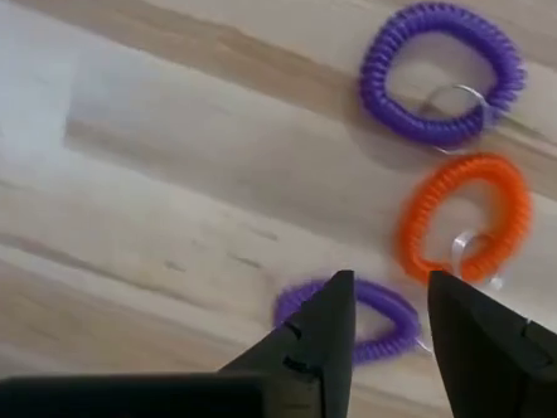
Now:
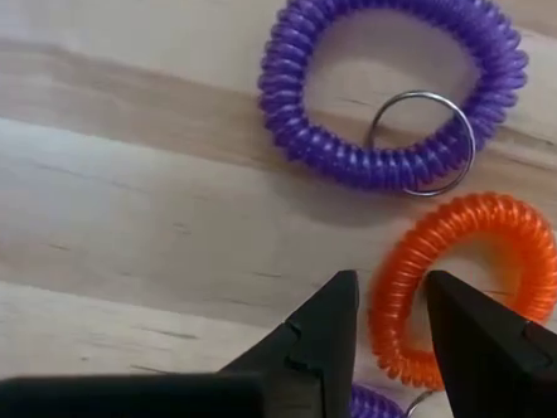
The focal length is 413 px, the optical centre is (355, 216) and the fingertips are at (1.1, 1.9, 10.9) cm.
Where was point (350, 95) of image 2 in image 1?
[414, 82]
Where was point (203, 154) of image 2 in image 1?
[312, 108]
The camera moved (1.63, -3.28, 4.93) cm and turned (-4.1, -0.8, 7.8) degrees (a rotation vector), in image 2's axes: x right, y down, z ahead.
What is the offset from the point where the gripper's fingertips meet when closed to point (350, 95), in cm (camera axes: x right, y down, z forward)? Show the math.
Same point in image 1: (414, 82)
Lens distortion: small
Without the rotation = (414, 82) rotated by (4.1, 0.8, -7.8) degrees = (400, 41)
Disparity in y = 41 − 95 = -54 px
Pixels from centre = 41 − 216 = -175 px
Depth = (focal length × move down − pixels from centre × move ahead) ÷ disparity = (413 × (-3.28) − (-175) × 4.93) ÷ (-54) = (-1354.64 − (-862.75)) ÷ (-54) = -491.89 ÷ (-54) = 9.1 cm
Right of the camera = (x − centre x) × depth ÷ focal length = (350 − 355) × 9.1 ÷ 413 = -0.1 cm
Down from the camera = (y − centre y) × depth ÷ focal length = (95 − 216) × 9.1 ÷ 413 = -2.7 cm
Offset = (right, down, depth) − fingertips = (-0.1, -2.7, 9.1) − (1.1, 1.9, 10.9) = (-1.2, -4.6, -1.8) cm
Between the fingers? no
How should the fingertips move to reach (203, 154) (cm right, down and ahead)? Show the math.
Same point in image 1: (312, 108)
Lens distortion: small
Without the rotation = (312, 108) rotated by (4.1, 0.8, -7.8) degrees = (300, 83)
Disparity in x = 300 − 203 = 97 px
Pixels from centre = 300 − 355 = -55 px
Depth = (focal length × move right − pixels from centre × move ahead) ÷ disparity = (413 × 1.63 − (-55) × 4.93) ÷ 97 = (673.19 − (-271.15)) ÷ 97 = 944.34 ÷ 97 = 9.7 cm
Right of the camera = (x − centre x) × depth ÷ focal length = (203 − 355) × 9.7 ÷ 413 = -3.6 cm
Down from the camera = (y − centre y) × depth ÷ focal length = (154 − 216) × 9.7 ÷ 413 = -1.5 cm
Offset = (right, down, depth) − fingertips = (-3.6, -1.5, 9.7) − (1.1, 1.9, 10.9) = (-4.7, -3.4, -1.2) cm
Between the fingers? no
